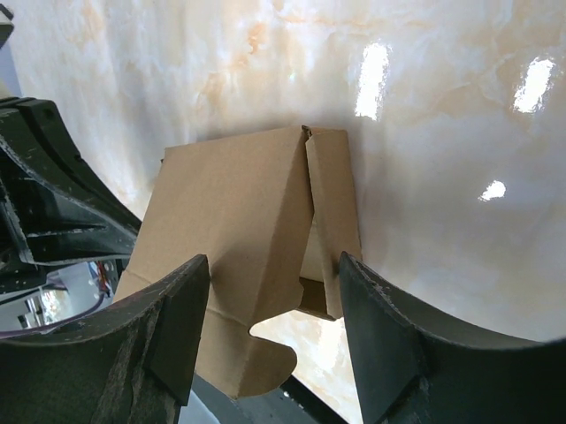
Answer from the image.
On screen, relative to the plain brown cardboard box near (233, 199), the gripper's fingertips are lower.
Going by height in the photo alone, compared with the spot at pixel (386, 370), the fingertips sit higher.
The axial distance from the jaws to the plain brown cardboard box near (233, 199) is 2.7cm.
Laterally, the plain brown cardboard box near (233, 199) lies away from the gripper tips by 1.9cm left.
